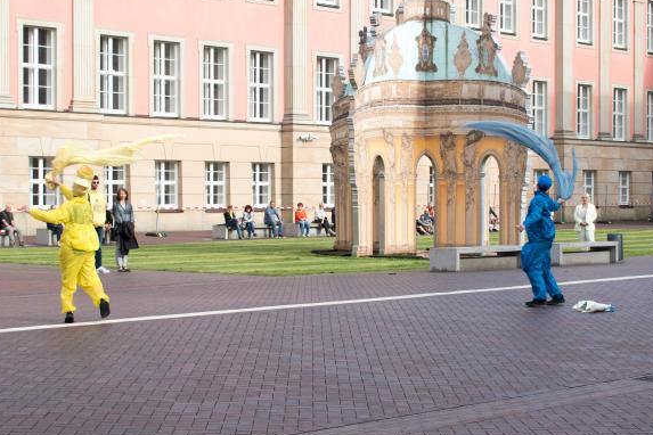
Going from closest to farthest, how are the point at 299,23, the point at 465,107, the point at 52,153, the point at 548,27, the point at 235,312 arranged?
the point at 235,312, the point at 465,107, the point at 52,153, the point at 299,23, the point at 548,27

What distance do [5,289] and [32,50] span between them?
25.5 m

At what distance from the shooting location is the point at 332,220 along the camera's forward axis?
175 feet

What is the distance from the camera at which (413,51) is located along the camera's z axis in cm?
3162

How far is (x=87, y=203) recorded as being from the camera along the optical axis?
17.3 metres

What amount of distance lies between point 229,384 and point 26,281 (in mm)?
13731

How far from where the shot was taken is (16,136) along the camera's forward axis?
1782 inches

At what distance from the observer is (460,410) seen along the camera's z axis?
1034 centimetres

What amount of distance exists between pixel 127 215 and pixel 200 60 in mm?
25265

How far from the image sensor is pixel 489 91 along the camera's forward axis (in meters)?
31.0

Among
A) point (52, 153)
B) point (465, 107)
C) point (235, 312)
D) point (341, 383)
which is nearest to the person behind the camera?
point (341, 383)

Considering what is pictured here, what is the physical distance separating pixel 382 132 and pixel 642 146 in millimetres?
43963

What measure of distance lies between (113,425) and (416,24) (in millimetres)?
23740

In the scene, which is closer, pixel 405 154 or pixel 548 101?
pixel 405 154

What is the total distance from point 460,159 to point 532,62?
36.8 metres

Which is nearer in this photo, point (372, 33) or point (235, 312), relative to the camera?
point (235, 312)

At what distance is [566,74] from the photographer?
6800 centimetres

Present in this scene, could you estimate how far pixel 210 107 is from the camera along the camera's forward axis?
5256 cm

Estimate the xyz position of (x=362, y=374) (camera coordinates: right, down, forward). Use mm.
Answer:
(347, 1493, 12275)

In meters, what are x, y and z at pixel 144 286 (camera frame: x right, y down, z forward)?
(-3.29, 1.25, 23.30)

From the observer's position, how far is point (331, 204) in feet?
185

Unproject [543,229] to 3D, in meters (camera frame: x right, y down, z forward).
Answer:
(3.21, 0.18, 19.12)

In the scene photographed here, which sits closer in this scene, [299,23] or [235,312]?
[235,312]
